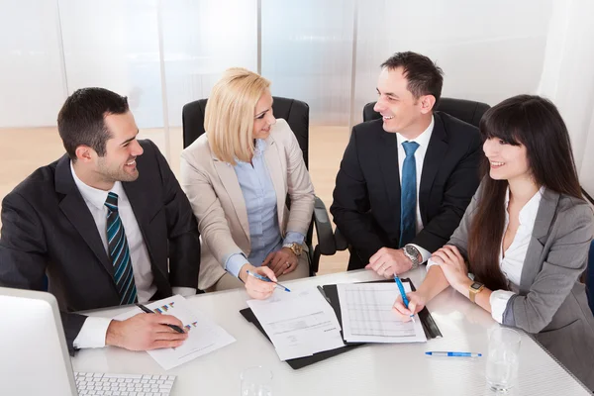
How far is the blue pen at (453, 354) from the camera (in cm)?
151.6
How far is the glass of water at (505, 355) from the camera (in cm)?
145.2
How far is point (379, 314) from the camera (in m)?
1.679
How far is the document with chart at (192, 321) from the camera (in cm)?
159.2
